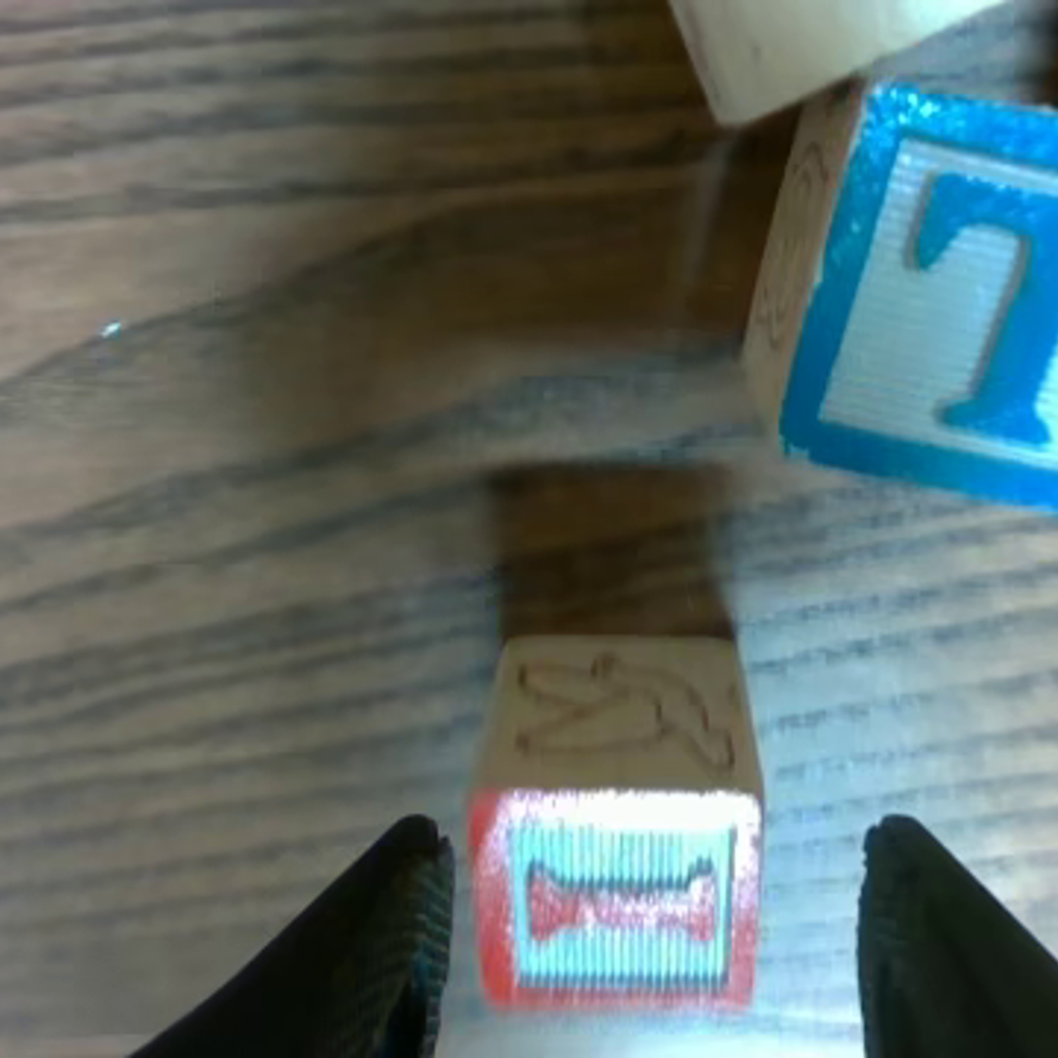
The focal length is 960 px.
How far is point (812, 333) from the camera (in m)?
0.075
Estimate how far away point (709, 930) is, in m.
0.096
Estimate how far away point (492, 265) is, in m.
0.102
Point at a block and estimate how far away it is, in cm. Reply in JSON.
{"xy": [615, 803], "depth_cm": 9.3}
